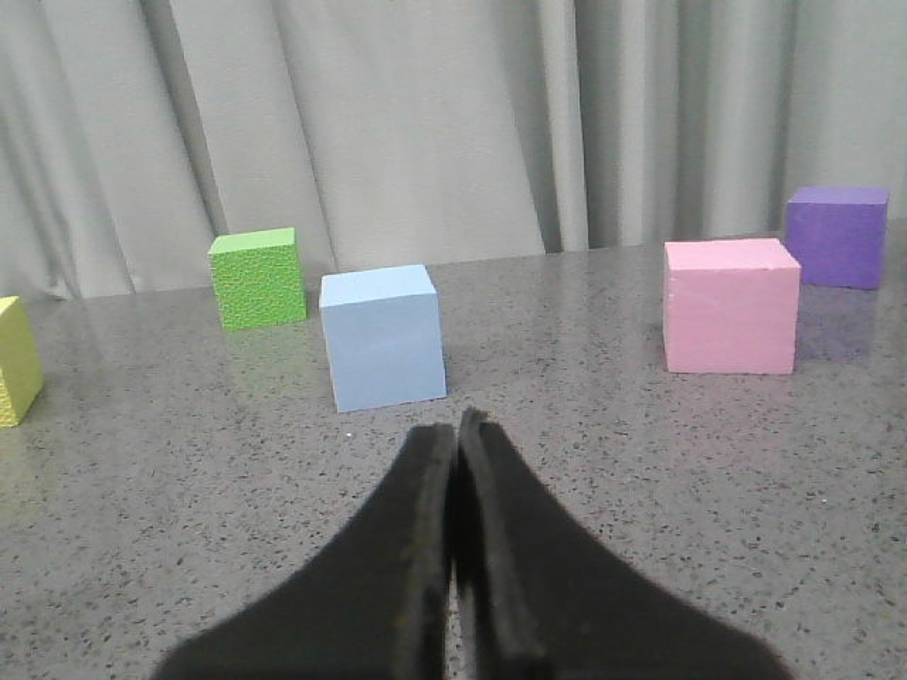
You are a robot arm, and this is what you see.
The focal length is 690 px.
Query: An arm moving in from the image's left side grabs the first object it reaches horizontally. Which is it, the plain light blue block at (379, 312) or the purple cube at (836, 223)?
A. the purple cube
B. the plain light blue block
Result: B. the plain light blue block
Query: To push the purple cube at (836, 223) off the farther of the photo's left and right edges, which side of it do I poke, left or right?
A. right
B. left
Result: A. right
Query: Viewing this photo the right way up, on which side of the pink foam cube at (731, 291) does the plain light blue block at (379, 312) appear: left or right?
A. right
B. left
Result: B. left
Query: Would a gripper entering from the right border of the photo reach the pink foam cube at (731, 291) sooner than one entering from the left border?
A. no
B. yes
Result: B. yes
